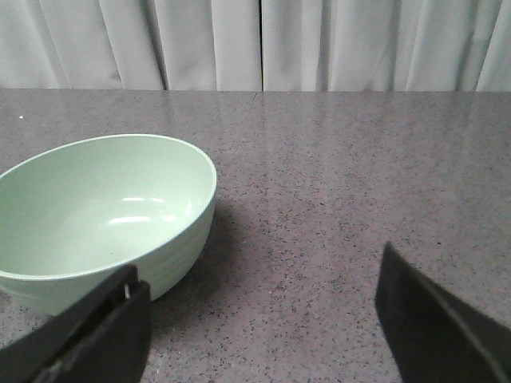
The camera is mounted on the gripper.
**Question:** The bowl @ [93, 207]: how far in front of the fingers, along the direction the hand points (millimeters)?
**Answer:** Approximately 277 mm.

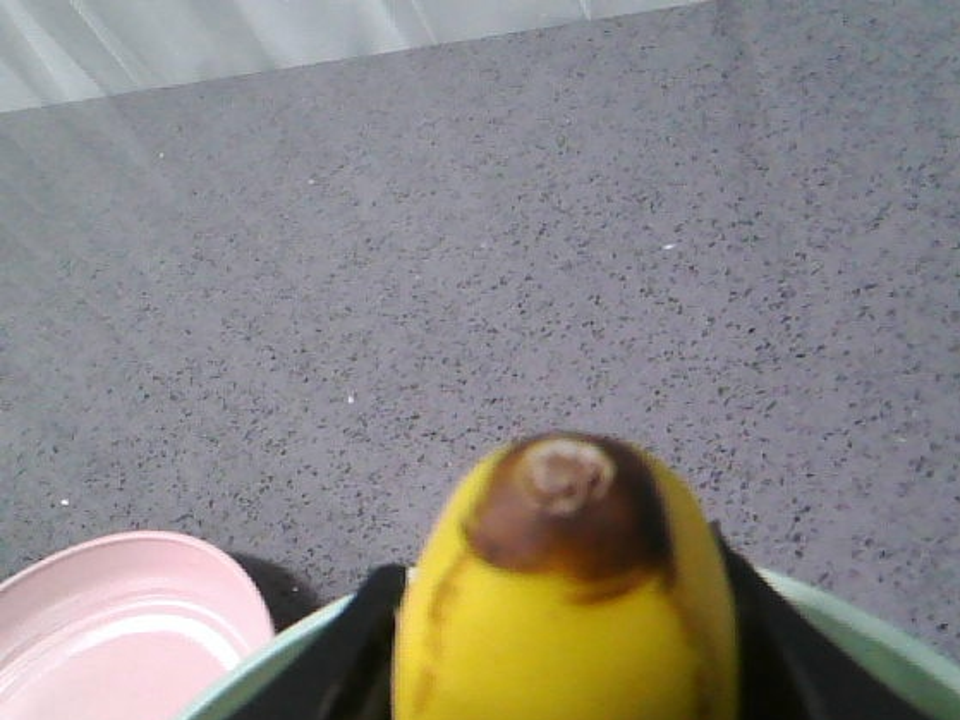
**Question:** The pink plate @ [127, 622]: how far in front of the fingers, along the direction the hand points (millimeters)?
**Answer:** Approximately 164 mm.

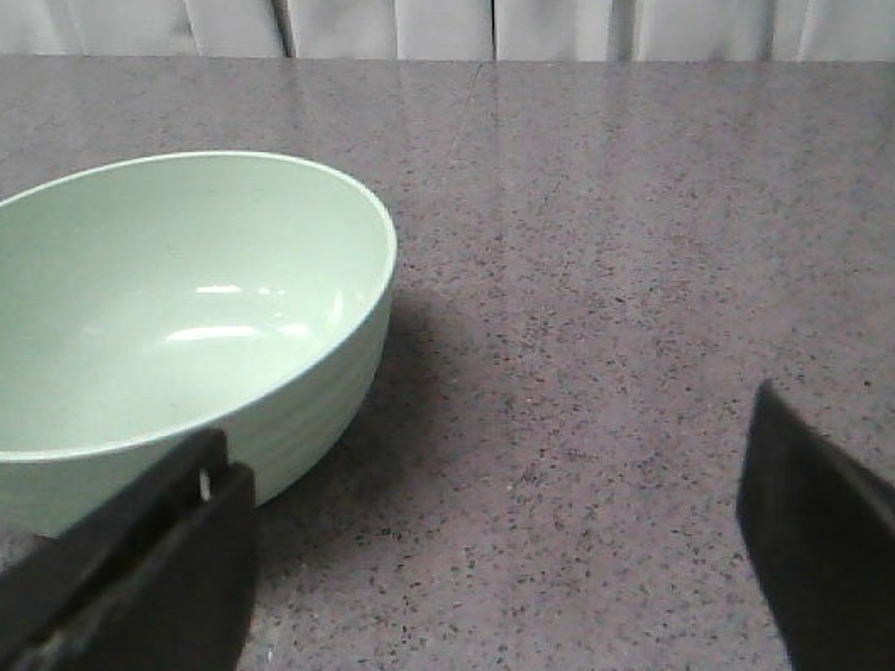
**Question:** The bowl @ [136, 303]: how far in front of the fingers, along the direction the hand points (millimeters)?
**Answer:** Approximately 278 mm.

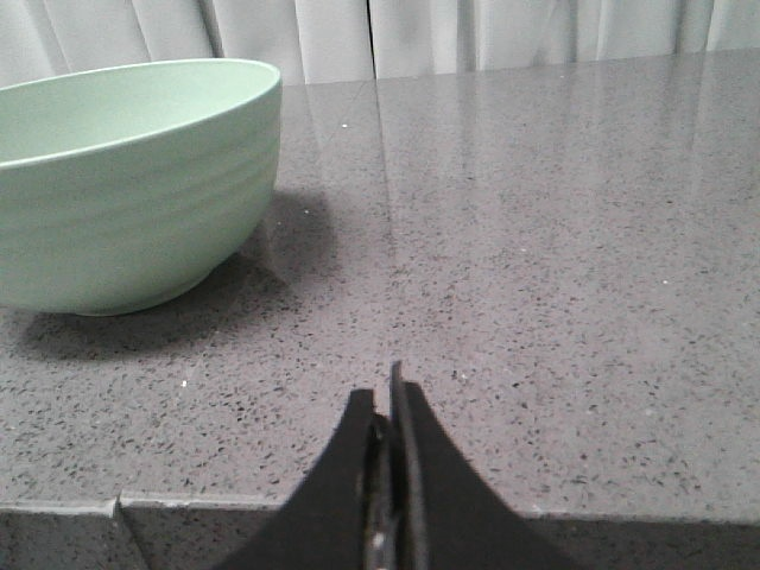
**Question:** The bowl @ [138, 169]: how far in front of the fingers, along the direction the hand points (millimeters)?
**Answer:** Approximately 122 mm.

